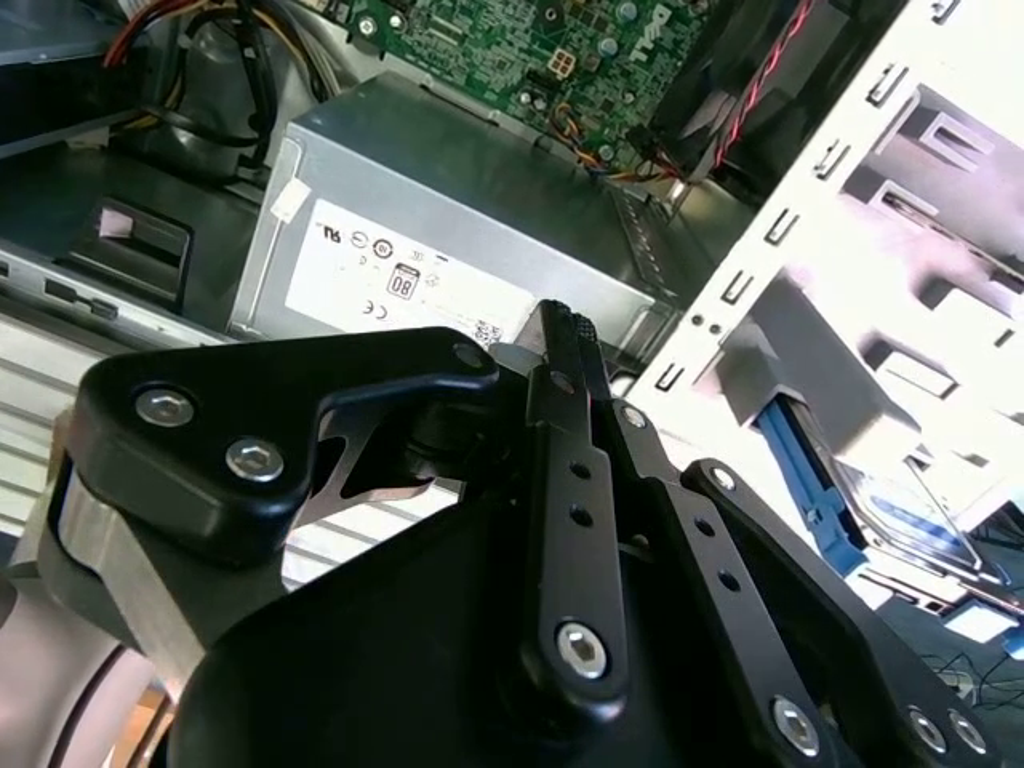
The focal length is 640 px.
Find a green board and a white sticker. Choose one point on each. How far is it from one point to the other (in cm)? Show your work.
Green board: at (500, 52), depth ≈ 30.3 cm
White sticker: at (293, 196), depth ≈ 20.2 cm
Offset across the image ≈ 11.8 cm
Depth offset = 30.3 - 20.2 = 10.1 cm
Distance = √(offset across the image² + depth offset²) = √(11.8² + 10.1²) = 15.5 cm
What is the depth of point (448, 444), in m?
0.110
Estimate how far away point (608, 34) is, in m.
0.296
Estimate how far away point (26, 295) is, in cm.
21.5
